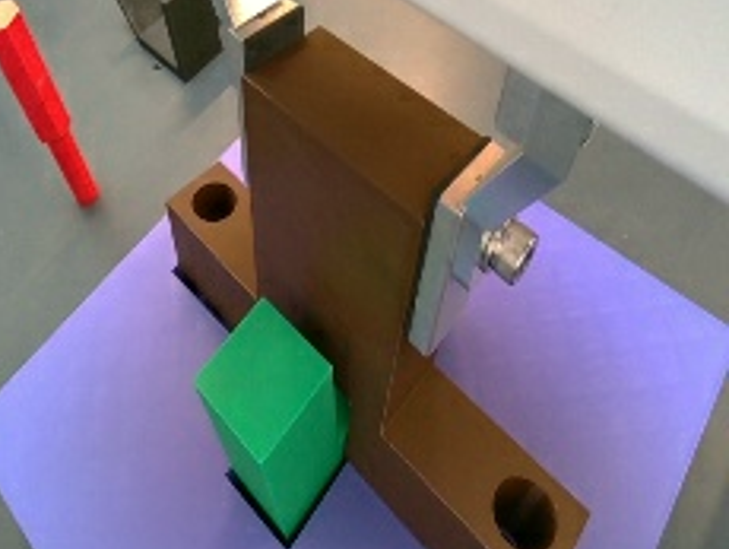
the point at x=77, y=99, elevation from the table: 0.000 metres
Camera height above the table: 0.236 metres
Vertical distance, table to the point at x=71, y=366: 0.054 metres
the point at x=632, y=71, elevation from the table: 0.196 metres
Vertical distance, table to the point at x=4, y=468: 0.055 metres
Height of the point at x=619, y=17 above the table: 0.199 metres
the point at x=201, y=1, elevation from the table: 0.036 metres
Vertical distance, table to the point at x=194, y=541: 0.054 metres
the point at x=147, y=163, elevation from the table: 0.000 metres
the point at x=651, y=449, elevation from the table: 0.053 metres
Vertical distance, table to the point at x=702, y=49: 0.200 metres
